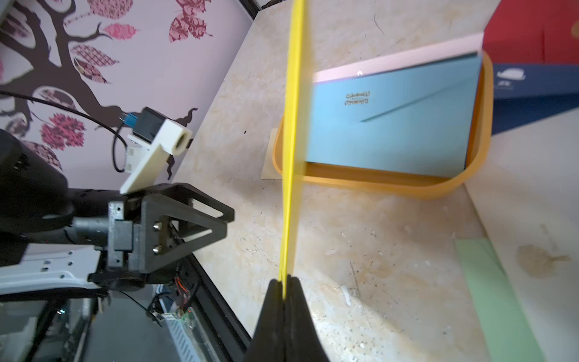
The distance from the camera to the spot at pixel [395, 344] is 21.2 centimetres.
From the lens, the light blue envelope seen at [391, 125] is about 24.0 centimetres away.
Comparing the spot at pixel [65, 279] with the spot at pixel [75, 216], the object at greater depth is the spot at pixel [65, 279].
